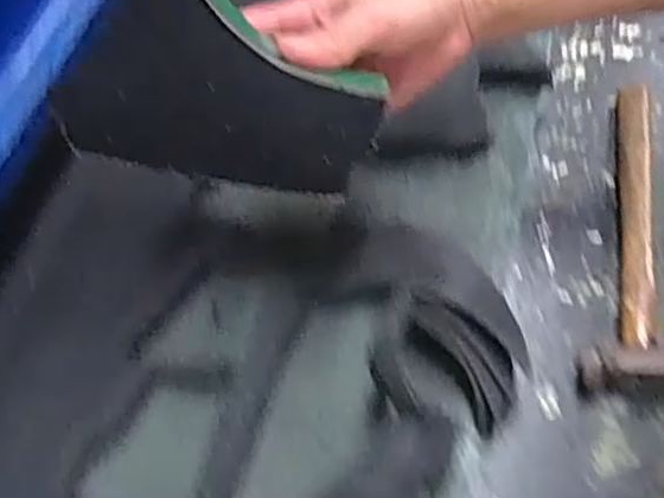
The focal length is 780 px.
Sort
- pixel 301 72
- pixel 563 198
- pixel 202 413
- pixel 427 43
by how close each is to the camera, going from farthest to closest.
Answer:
pixel 563 198, pixel 202 413, pixel 427 43, pixel 301 72

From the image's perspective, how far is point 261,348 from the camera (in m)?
0.472

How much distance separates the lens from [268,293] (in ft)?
1.588

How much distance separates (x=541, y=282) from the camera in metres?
0.522

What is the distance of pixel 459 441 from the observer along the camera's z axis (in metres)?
0.449

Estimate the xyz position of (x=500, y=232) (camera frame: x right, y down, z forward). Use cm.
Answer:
(11.4, -1.1, 51.8)

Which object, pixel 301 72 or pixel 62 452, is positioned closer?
pixel 301 72

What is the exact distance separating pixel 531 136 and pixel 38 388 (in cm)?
36.5

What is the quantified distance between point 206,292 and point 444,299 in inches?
5.70

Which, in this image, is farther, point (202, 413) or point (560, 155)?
point (560, 155)

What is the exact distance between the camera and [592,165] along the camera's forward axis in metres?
0.562

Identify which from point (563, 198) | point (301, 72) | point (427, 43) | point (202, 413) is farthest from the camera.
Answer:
point (563, 198)

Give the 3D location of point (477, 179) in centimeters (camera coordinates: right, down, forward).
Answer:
(10.1, -4.8, 53.4)

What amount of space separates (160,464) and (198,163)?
0.171 meters

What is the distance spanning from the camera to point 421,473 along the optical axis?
44.0 cm

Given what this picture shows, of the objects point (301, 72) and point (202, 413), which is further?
point (202, 413)

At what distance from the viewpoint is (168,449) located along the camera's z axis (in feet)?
1.486

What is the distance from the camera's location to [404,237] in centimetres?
49.9

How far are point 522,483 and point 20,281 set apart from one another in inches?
12.18

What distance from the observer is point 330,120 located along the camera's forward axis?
1.252ft

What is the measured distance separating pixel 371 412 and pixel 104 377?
0.153 metres

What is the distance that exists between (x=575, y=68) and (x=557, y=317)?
0.216 meters

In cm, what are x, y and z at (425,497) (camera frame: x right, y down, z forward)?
(5.2, 13.4, 43.7)
